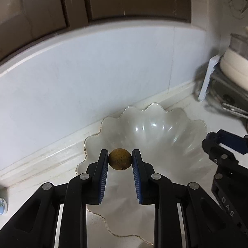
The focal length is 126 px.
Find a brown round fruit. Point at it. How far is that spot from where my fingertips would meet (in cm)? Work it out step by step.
Where the fingertips would meet: at (119, 153), depth ≈ 13.1 cm
Brown round fruit: at (120, 158), depth ≈ 11.2 cm
Forward = object depth − fingertip depth = 11.2 − 13.1 = -1.9 cm
Right of the fingertips ≈ 0.1 cm
Down from the fingertips ≈ 0.1 cm
Distance = √(forward² + right² + down²) = √((-1.9)² + 0.1² + 0.1²) = 1.9 cm
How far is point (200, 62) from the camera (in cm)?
35.0
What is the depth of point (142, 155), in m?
0.279
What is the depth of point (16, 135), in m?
0.189
